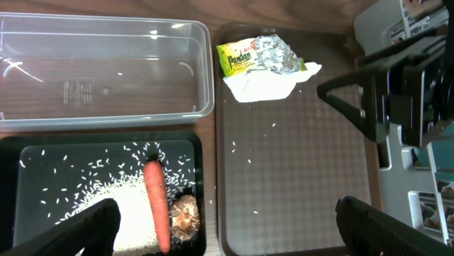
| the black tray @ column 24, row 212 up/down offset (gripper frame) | 171 millimetres down |
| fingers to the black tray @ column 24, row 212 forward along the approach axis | 160 millimetres |
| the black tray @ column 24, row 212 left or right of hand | Left |
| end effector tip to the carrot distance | 260 millimetres |
